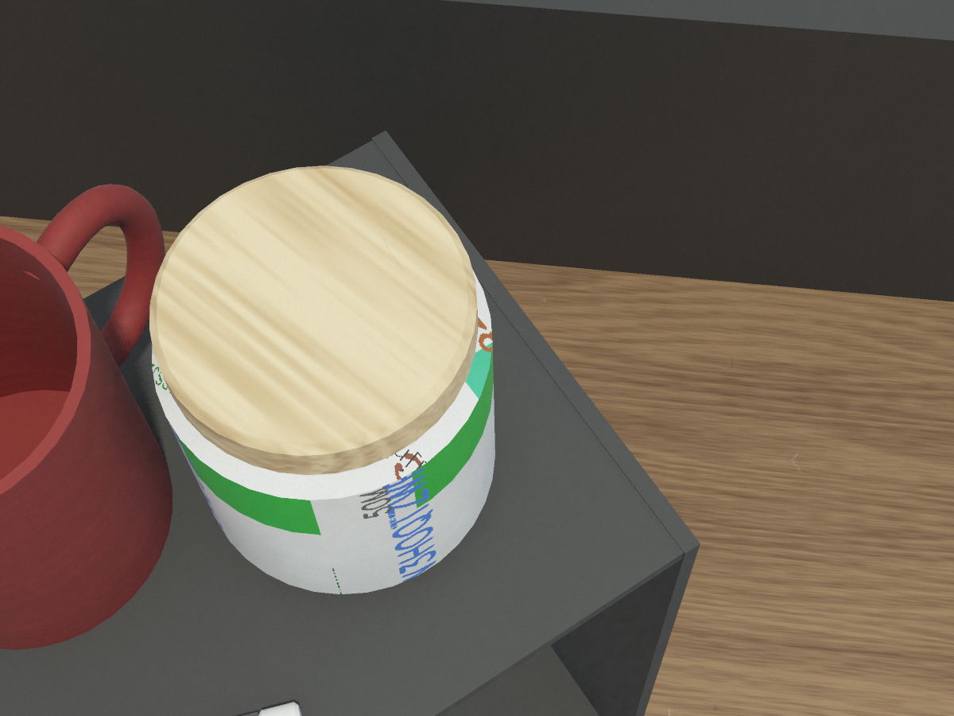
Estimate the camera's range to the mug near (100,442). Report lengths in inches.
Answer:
14.0 inches
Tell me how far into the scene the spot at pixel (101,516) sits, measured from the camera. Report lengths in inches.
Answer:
14.7 inches
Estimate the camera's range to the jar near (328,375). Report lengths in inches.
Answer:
13.3 inches
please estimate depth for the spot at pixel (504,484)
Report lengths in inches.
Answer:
16.8 inches
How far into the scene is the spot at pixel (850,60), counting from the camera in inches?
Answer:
23.0 inches
